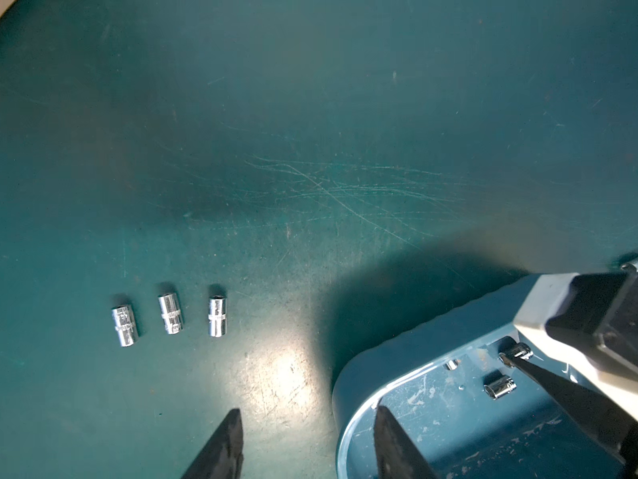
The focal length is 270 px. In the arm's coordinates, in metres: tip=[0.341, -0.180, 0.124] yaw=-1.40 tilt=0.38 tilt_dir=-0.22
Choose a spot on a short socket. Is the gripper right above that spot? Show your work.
Short socket: at (216, 315)
Going straight down, the gripper lands at: (288, 302)
Error right in the picture ≈ -0.051 m
Error up in the picture ≈ -0.004 m
Picture right, in the arm's axes = (cos(yaw), sin(yaw)) = (cos(-1.40), sin(-1.40)) = (0.170, -0.985)
Picture up, in the arm's axes = (-sin(yaw), cos(yaw)) = (0.985, 0.170)
Move = error right · picture right + error up · picture up = -0.051 · (0.170, -0.985) + (-0.004) · (0.985, 0.170) = (-0.013, 0.050) m
Target = tip + move = (0.341, -0.180) + (-0.013, 0.050) = (0.328, -0.130) m
Distance to move = √((-0.013)² + 0.050²) = 0.052 m
Lined up (within 0.02 m)? 0.052 ≥ 0.02, so no
